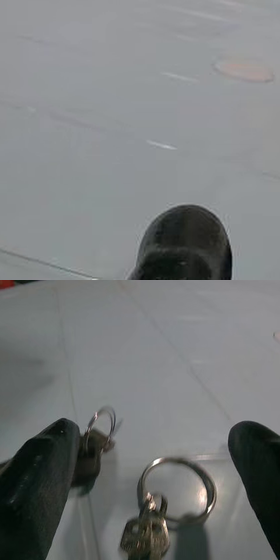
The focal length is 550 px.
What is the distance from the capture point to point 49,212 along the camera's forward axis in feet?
0.721

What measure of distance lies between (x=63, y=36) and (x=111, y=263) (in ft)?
0.926

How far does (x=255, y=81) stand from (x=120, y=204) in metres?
0.214

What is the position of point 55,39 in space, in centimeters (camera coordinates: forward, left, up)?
(43.3, 6.2, 7.5)

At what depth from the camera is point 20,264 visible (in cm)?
19.0

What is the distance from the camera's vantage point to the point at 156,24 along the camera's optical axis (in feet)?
1.707

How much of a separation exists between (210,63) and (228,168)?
0.592 feet

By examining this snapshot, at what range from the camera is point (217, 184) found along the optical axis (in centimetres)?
25.4

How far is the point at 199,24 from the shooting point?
0.549 metres

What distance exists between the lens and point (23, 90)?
331 millimetres

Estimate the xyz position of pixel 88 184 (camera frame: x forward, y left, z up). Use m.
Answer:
(0.242, 0.022, -0.020)

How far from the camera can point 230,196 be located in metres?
0.245

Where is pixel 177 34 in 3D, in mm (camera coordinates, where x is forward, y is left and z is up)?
(501, -36, 96)

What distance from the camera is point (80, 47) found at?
422mm

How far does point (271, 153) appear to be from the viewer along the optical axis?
0.961 ft
